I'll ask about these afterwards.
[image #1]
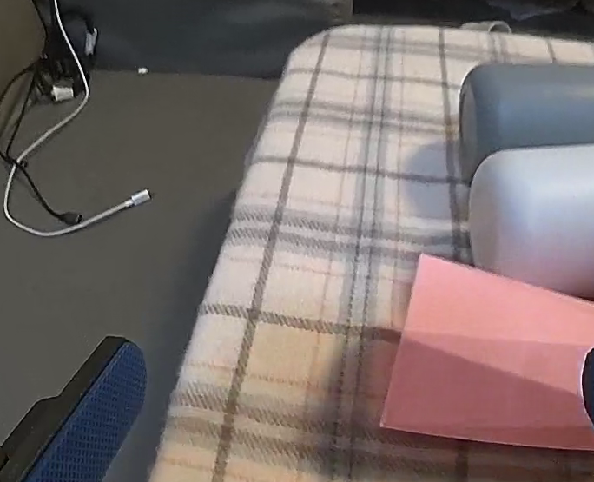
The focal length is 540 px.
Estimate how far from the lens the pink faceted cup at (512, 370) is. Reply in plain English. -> In camera coordinates, the pink faceted cup at (512, 370) has a depth of 6.2 inches.
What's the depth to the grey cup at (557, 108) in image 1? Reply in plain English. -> The distance from the camera to the grey cup at (557, 108) in image 1 comes out to 9.0 inches.
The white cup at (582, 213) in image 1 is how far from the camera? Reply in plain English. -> The depth at the white cup at (582, 213) in image 1 is 7.4 inches.
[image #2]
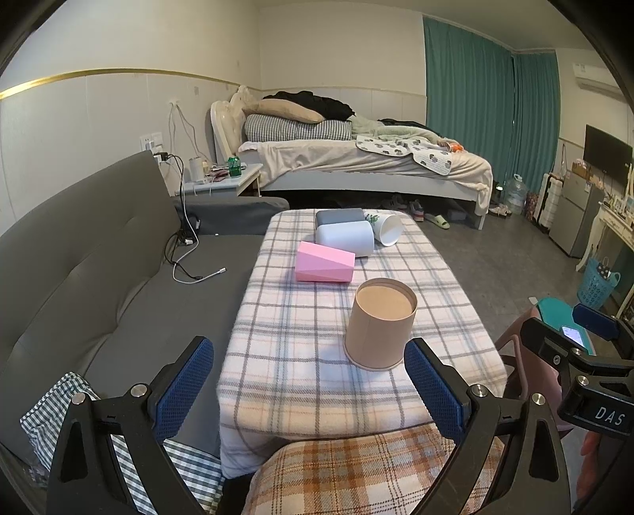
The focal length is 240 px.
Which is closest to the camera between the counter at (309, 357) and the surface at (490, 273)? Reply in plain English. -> Of the two, the counter at (309, 357) and the surface at (490, 273), the one nearest the camera is the counter at (309, 357).
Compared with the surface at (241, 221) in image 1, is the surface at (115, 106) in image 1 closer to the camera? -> No.
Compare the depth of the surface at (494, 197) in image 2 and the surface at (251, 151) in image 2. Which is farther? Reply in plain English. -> Between the surface at (494, 197) in image 2 and the surface at (251, 151) in image 2, the more distant from the lens is the surface at (494, 197) in image 2.
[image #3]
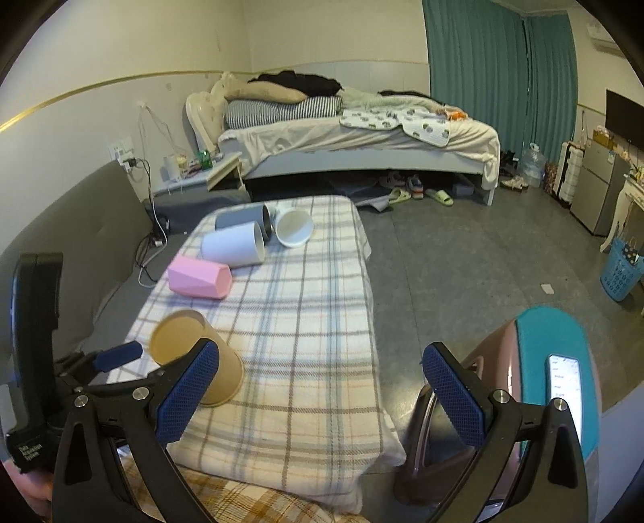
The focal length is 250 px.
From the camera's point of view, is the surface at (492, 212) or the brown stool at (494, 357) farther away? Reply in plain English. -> Of the brown stool at (494, 357) and the surface at (492, 212), the one with the larger depth is the surface at (492, 212).
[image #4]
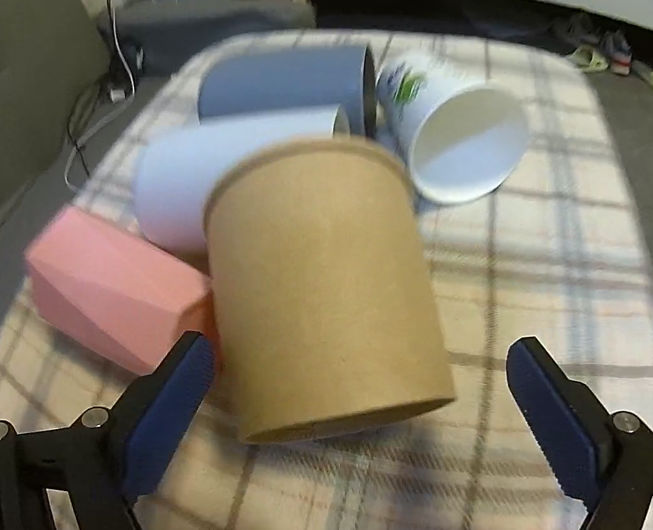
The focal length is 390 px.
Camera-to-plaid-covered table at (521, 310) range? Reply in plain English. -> The picture puts the plaid-covered table at (521, 310) at a depth of 6.8 inches.
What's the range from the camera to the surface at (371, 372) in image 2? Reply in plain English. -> The surface at (371, 372) in image 2 lies at roughly 11.1 inches from the camera.
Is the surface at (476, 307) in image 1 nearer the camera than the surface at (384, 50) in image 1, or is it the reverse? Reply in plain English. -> Looking at the surface at (476, 307) in image 1 and the surface at (384, 50) in image 1, what sits nearer the lens is the surface at (476, 307) in image 1.
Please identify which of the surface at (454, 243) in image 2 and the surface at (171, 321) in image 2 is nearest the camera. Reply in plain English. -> Looking at the surface at (454, 243) in image 2 and the surface at (171, 321) in image 2, what sits nearer the lens is the surface at (171, 321) in image 2.
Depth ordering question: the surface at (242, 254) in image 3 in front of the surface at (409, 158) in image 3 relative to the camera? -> Yes.
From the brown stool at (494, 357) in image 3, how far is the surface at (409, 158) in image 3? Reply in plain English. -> A straight line from the brown stool at (494, 357) in image 3 to the surface at (409, 158) in image 3 would be 56.4 inches long.
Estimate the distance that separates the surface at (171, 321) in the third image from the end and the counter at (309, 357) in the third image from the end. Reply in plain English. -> A straight line from the surface at (171, 321) in the third image from the end to the counter at (309, 357) in the third image from the end would be 20.5 inches long.
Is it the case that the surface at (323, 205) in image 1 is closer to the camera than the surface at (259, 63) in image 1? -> Yes.
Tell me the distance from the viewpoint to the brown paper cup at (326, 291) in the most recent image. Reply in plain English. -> The depth of the brown paper cup at (326, 291) in the most recent image is 4.3 inches.
